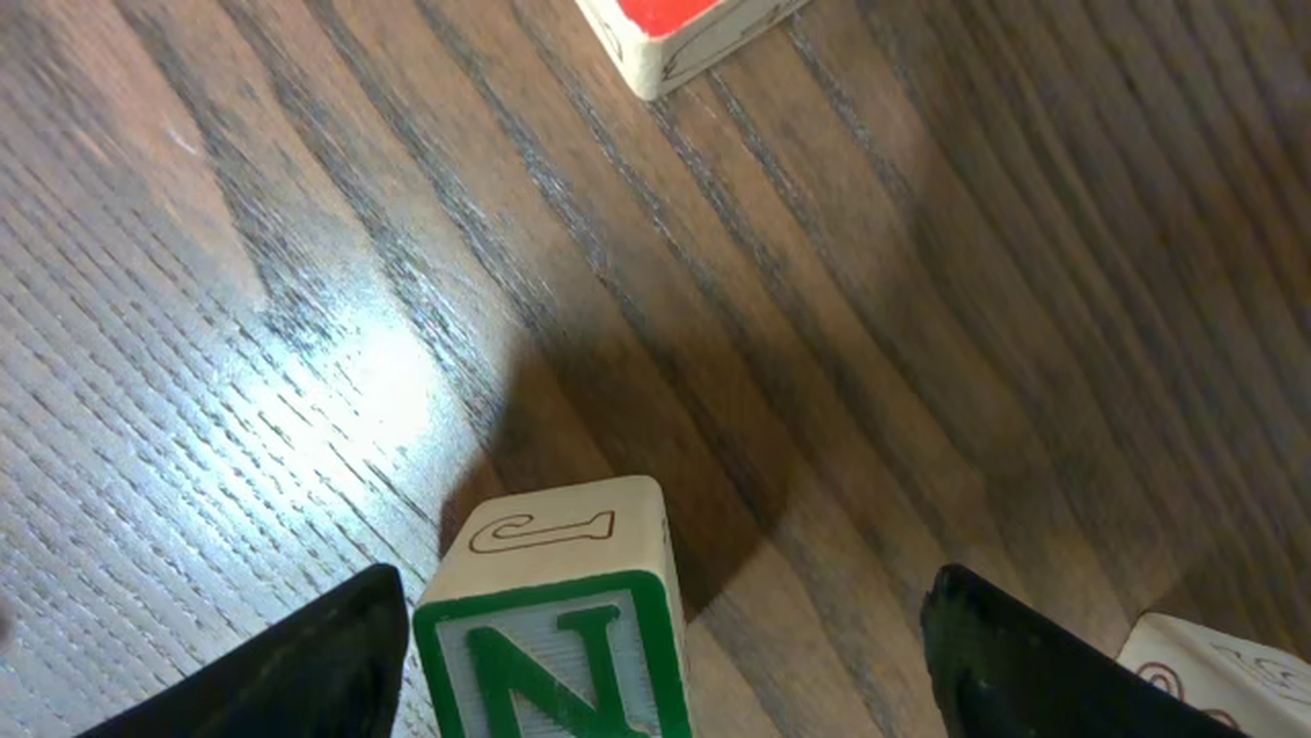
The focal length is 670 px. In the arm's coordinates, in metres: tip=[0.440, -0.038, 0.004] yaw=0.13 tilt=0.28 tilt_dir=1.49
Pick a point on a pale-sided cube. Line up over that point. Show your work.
Pale-sided cube: pixel (547, 616)
Spot straight below the gripper: (654, 604)
Gap right in the image ≈ -0.013 m
Gap up in the image ≈ 0.010 m
Image right, in the arm's axes = (cos(yaw), sin(yaw)) = (cos(0.13), sin(0.13)) = (0.992, 0.130)
Image up, in the arm's axes = (-sin(yaw), cos(yaw)) = (-0.130, 0.992)
Move = gap right × image right + gap up × image up = -0.013 × (0.992, 0.130) + 0.010 × (-0.130, 0.992) = (-0.014, 0.008) m
Target = tip + move = (0.440, -0.038) + (-0.014, 0.008) = (0.426, -0.030) m
Distance to move = √((-0.014)² + 0.008²) = 0.016 m
Lined up to begin with (within 0.02 m)? 0.016 < 0.02, so yes
